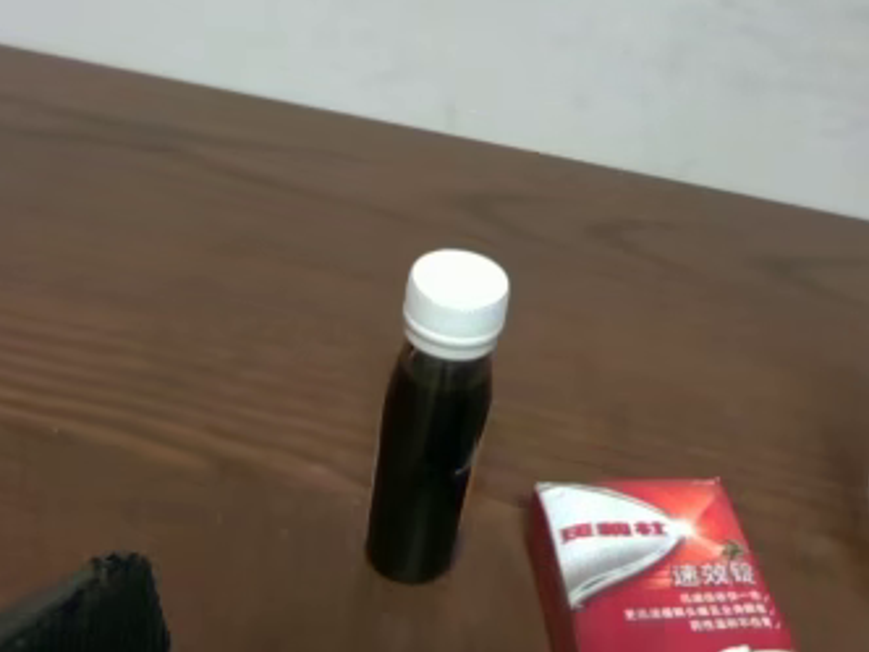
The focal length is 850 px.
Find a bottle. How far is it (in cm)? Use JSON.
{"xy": [438, 404], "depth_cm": 25.0}
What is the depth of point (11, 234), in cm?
40.4
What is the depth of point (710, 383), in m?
0.424
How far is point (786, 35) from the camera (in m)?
0.546
